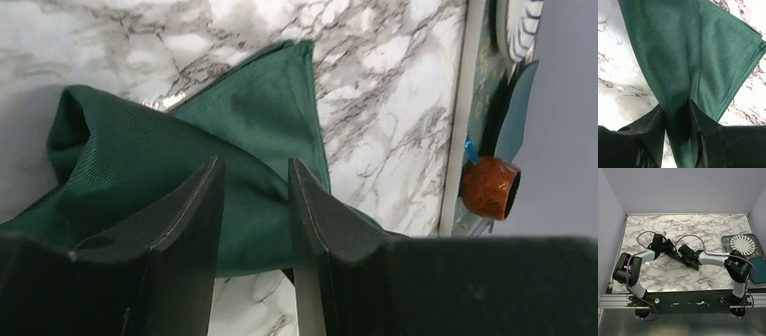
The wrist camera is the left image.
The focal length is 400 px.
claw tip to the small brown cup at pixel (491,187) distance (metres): 0.45
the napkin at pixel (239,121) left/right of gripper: left
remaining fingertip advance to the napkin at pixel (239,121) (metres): 0.05
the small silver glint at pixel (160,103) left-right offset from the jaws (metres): left 0.04
